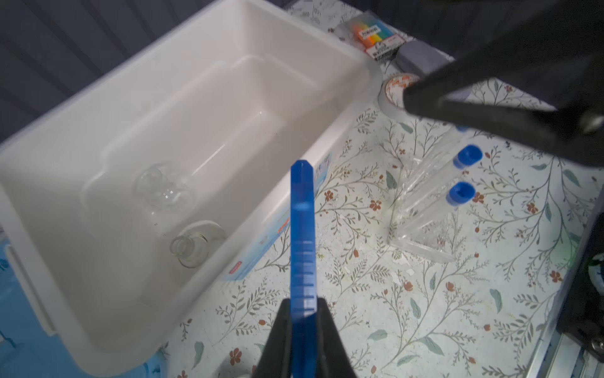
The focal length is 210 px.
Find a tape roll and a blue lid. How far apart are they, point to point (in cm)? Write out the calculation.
Tape roll: pixel (391, 104), depth ≈ 38.5 cm
Blue lid: pixel (462, 192), depth ≈ 17.2 cm
Difference in the image plane ≈ 15.0 cm
Depth difference = 38.5 − 17.2 = 21.3 cm
Distance = √(difference in the image plane² + depth difference²) = √(15.0² + 21.3²) = 26.1 cm
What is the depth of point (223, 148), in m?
0.386
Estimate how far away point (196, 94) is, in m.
0.300
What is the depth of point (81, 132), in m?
0.226
